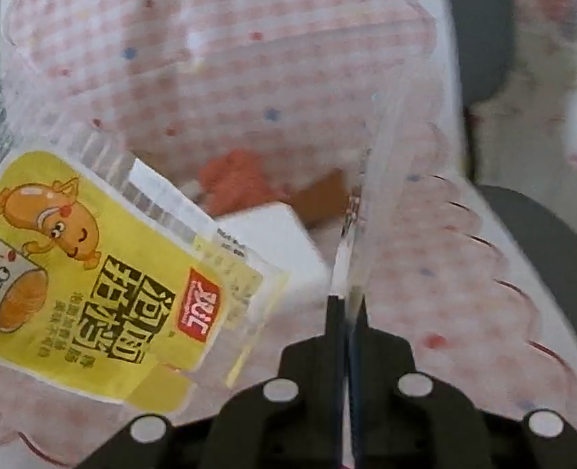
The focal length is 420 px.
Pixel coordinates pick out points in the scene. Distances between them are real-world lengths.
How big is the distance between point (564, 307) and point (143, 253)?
0.971 ft

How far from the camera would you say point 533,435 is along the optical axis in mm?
59

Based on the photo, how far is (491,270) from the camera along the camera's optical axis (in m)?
0.326

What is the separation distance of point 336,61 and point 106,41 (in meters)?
0.272

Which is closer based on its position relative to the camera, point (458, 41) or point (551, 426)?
point (551, 426)

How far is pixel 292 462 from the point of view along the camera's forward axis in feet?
0.219

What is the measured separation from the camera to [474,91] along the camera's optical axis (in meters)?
0.432

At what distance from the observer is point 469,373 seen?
0.251 metres

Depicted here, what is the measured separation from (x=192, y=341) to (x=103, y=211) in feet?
0.244

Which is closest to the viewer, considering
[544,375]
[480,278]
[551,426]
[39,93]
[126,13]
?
[551,426]

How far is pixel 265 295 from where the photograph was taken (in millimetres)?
222

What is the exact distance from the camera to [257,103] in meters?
0.463

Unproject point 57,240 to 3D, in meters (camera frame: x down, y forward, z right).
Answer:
(0.004, 0.142, -0.089)

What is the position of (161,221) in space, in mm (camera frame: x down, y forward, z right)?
(-5, 176, -55)

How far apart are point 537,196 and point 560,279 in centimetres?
48.2

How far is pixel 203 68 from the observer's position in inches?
17.37

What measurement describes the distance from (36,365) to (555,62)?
0.749m

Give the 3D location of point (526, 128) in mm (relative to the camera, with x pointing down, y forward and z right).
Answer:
(-197, 675, 445)

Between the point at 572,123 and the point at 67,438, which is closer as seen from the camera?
the point at 67,438

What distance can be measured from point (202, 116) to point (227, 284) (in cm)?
32.5

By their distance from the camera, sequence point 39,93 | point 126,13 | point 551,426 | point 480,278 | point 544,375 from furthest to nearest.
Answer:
point 39,93
point 126,13
point 480,278
point 544,375
point 551,426

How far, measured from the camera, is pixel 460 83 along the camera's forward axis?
0.429 meters

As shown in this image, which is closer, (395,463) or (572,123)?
(395,463)
